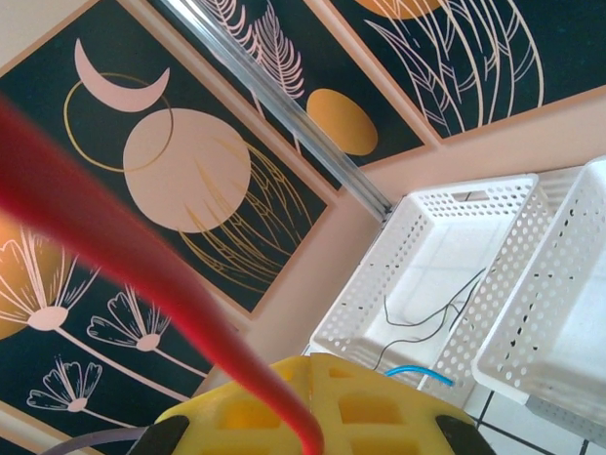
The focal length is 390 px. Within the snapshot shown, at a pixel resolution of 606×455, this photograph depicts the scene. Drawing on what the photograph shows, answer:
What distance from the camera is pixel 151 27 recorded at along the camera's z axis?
75.5 cm

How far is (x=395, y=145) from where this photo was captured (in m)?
0.781

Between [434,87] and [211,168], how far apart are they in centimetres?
45.1

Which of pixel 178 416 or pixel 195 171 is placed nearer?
pixel 178 416

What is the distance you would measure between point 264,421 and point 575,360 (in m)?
0.439

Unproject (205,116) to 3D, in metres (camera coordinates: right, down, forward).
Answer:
(-0.202, -0.229, 0.797)

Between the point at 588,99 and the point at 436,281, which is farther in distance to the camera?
the point at 436,281

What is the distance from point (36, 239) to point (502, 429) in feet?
2.399

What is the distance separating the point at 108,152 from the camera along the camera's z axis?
2.325ft

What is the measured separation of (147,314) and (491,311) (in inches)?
23.01

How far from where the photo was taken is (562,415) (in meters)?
0.294

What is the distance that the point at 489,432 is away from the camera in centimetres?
40.6

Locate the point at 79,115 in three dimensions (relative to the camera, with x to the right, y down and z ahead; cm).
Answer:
(-40.2, -20.1, 68.9)

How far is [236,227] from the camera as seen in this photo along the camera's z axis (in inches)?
32.04

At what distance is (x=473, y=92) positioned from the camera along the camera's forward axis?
1.901 feet

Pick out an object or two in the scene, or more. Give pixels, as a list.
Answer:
- red cable [89, 214]

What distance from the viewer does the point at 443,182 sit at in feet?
2.573

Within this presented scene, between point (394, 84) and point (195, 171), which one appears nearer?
point (394, 84)
